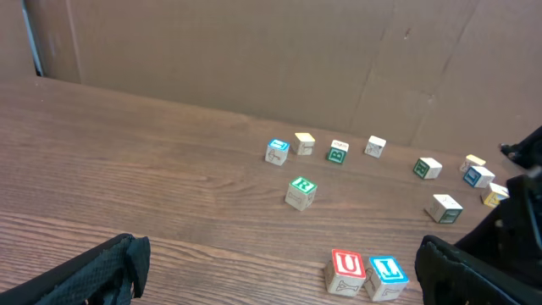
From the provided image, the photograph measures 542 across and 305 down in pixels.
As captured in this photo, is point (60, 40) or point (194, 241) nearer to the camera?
point (194, 241)

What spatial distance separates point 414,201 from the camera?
17.30 inches

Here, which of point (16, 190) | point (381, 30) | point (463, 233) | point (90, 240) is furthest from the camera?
point (381, 30)

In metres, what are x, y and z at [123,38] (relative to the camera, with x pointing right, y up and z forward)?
(-0.316, 0.245, 0.580)

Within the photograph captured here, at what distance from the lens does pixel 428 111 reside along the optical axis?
23.05 inches

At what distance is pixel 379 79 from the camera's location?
0.561 m

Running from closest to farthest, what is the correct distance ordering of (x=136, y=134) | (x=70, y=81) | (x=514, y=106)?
1. (x=136, y=134)
2. (x=514, y=106)
3. (x=70, y=81)

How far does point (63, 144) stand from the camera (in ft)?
1.334

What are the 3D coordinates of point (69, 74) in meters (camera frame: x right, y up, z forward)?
(-0.473, 0.186, 0.637)

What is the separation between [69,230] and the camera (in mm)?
281

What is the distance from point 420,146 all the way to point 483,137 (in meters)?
0.134

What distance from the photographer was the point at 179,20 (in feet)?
1.800

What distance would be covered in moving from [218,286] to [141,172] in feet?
0.673

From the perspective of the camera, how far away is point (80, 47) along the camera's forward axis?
1.973 ft

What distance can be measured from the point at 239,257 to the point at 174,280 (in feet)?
0.221

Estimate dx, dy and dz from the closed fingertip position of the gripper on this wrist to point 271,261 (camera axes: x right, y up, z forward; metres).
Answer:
(0.001, -0.082, 0.200)

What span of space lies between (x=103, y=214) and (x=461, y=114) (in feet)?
2.207

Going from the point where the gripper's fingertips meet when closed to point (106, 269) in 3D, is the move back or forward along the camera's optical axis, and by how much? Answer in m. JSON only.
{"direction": "back", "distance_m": 0.018}

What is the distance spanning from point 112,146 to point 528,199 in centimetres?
49.3

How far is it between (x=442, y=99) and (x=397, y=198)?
0.905 feet

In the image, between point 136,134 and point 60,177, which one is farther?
point 136,134

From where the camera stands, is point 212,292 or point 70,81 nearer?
point 212,292

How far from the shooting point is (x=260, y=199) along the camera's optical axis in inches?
14.91

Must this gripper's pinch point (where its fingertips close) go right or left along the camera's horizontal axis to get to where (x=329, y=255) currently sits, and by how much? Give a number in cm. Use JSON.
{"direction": "right", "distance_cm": 6.7}

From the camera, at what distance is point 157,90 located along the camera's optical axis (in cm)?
63.1

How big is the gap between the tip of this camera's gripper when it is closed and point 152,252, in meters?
0.230

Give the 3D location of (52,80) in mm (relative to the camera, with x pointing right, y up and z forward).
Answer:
(-484, 161, 600)
